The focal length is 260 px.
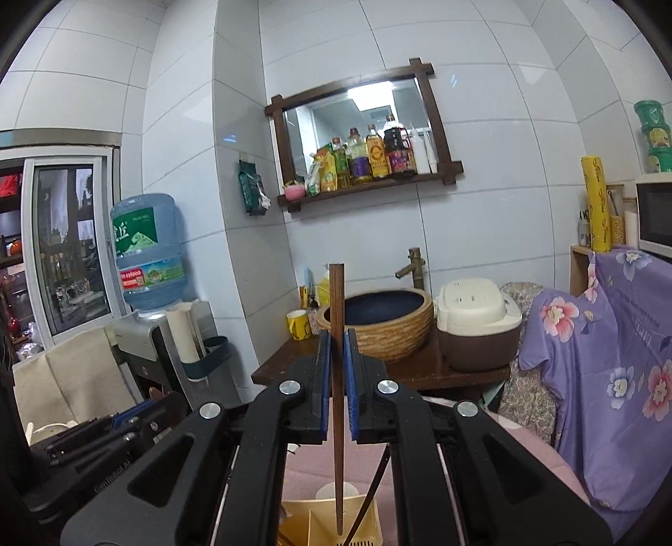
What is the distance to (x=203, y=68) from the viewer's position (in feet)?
2.256

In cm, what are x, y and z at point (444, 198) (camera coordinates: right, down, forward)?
(42.4, -28.8, 93.4)

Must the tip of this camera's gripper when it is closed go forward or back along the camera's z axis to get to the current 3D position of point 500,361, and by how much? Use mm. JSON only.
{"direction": "forward", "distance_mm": 404}

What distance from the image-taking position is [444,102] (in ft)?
2.743

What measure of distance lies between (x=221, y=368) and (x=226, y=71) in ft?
3.955

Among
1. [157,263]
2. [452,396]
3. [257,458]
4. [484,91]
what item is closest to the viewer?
[257,458]

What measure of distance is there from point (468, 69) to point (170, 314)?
145.8 cm

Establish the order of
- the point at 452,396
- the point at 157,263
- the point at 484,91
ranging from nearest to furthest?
the point at 452,396 < the point at 157,263 < the point at 484,91

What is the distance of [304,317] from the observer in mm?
1038

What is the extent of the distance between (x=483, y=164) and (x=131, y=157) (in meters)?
1.531

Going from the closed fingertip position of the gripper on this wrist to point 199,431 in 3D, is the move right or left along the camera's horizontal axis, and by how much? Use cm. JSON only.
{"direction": "left", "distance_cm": 3.8}

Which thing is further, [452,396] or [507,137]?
[507,137]

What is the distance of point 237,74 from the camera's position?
831mm

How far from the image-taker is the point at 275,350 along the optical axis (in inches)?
37.66

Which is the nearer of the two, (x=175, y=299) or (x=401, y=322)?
(x=401, y=322)

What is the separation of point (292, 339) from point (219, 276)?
41.1cm

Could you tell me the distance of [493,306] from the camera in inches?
20.46

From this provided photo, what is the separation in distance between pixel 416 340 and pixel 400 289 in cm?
29.5

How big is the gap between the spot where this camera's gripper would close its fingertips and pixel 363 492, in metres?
0.377

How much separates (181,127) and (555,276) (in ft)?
5.510

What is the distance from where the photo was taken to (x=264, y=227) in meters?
0.993

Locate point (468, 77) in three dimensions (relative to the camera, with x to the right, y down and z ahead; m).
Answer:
(0.568, -0.832, 0.767)

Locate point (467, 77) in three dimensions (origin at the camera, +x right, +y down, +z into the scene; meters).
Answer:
(0.562, -0.831, 0.769)

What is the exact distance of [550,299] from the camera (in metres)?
0.553

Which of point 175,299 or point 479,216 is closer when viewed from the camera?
point 175,299

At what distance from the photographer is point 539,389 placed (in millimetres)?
491

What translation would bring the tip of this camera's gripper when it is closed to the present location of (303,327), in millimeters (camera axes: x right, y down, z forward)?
(-135, 191, 908)
